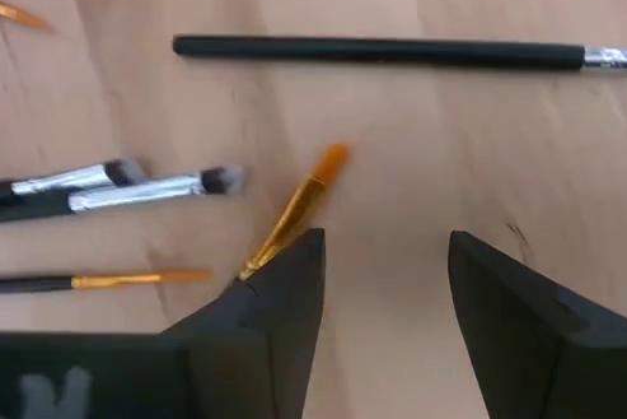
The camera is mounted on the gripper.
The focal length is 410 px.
> A hand sweeping in sideways from the left side of the frame would come level with which one first, the long handle at (496, 55) or the thin paintbrush at (29, 22)?
1: the long handle 2: the thin paintbrush
2
> Suppose this photo were printed on window glass so it reads correctly from indoors. Seen from outdoors, is the thin paintbrush at (29, 22) to the right or left of the long handle at (496, 55)?
1: right 2: left
1
